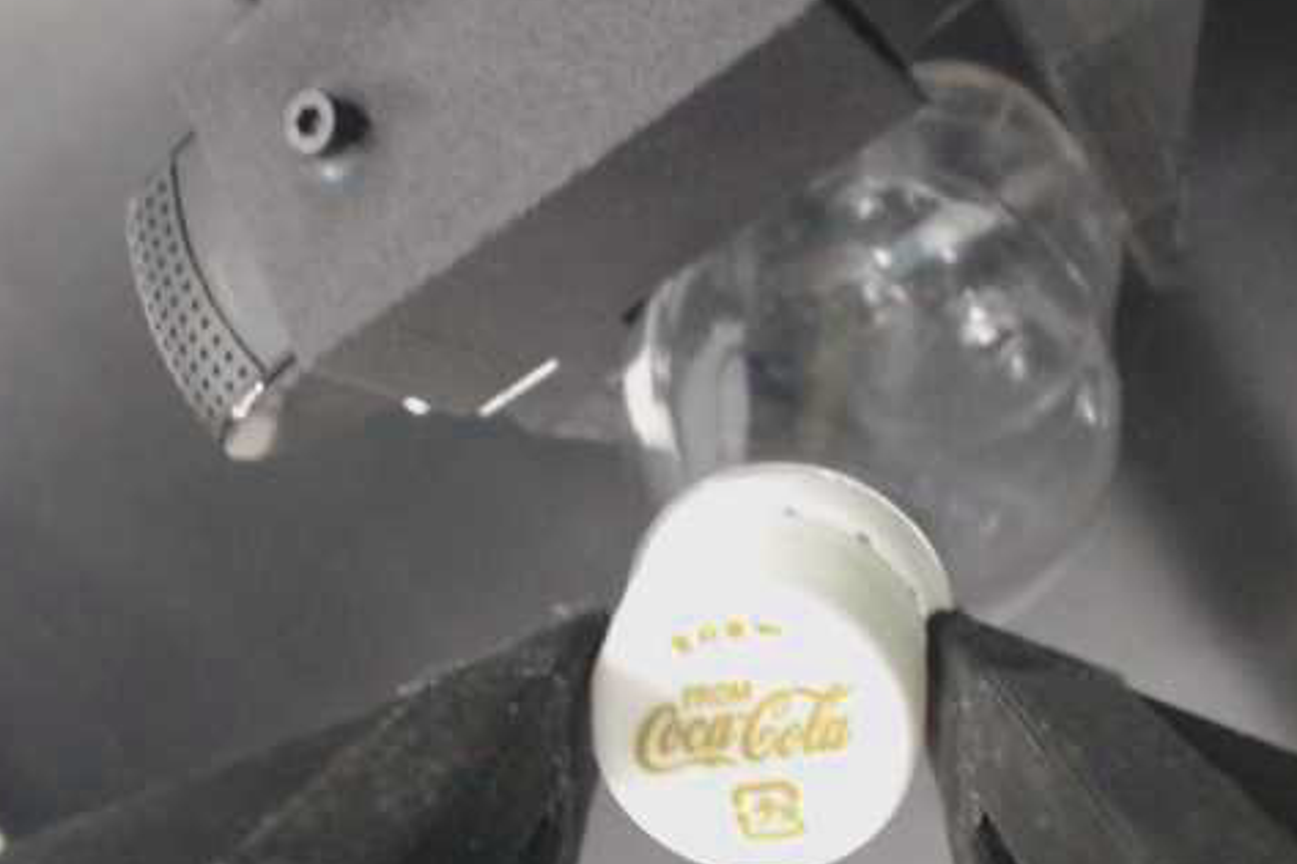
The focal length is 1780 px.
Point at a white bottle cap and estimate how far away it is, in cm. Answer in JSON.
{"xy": [755, 739], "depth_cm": 17.0}
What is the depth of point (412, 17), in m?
0.161
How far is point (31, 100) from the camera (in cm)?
35.3
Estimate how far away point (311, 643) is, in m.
0.389
